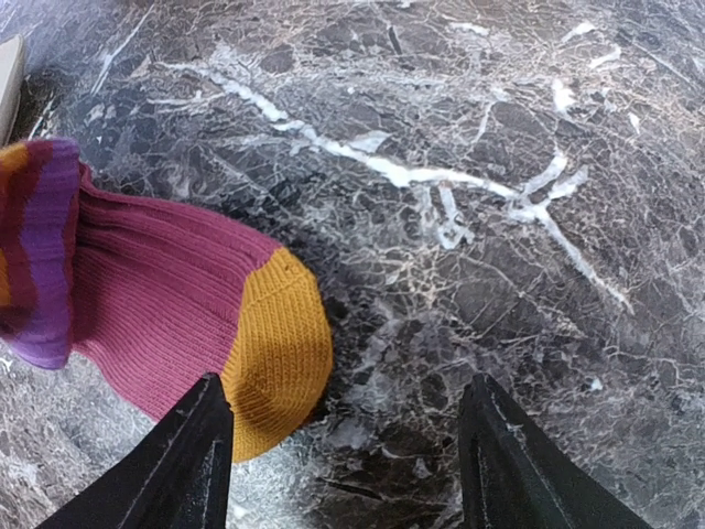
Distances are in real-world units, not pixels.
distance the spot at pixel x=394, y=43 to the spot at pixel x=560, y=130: 7 cm
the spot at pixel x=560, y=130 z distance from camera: 11 cm
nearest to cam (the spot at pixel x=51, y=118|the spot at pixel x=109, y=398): the spot at pixel x=109, y=398
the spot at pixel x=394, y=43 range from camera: 13 cm
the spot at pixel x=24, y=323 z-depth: 9 cm
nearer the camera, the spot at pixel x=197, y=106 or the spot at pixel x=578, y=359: the spot at pixel x=578, y=359
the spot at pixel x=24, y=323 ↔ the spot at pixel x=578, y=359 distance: 17 cm
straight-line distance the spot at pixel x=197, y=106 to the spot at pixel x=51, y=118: 13 cm
